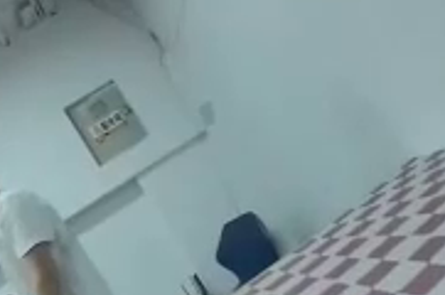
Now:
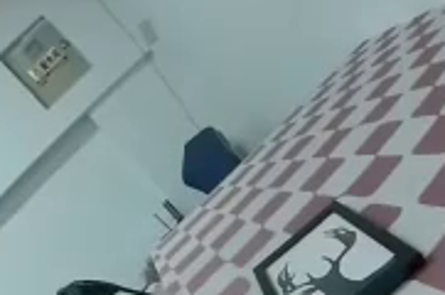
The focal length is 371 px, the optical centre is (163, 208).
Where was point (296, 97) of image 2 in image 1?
[341, 198]
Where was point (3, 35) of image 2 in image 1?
[73, 90]
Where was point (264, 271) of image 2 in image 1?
out of view
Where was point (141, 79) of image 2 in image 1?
[192, 156]
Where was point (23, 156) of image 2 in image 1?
[67, 205]
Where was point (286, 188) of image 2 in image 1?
[342, 280]
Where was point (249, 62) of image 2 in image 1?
[300, 159]
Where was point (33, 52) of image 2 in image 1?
[96, 111]
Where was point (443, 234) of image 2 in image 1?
out of view
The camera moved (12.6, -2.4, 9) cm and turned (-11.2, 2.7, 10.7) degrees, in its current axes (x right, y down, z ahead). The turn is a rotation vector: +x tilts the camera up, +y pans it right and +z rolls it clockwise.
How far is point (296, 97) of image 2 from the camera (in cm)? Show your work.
In image 1: (341, 198)
Lens distortion: too large to triangulate
Estimated depth ~ 173.9 cm
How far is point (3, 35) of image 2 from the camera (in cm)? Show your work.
In image 1: (73, 90)
Lens distortion: too large to triangulate
Estimated depth ~ 251.2 cm
